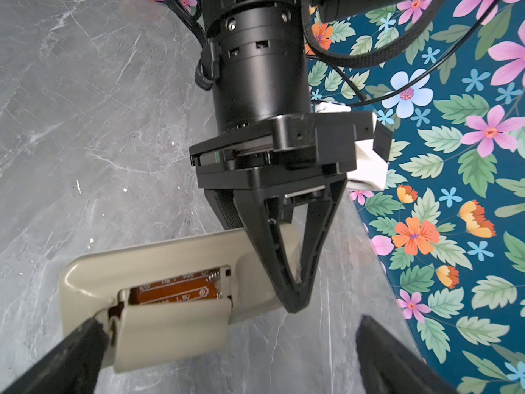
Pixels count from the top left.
(1) To slip past the remote control without contact, should the gripper travel along the left or right part of the frame?
Solution: right
(2) If this image were split down the middle into two tiles, which tile would hold the remote control, left or right?
Solution: left
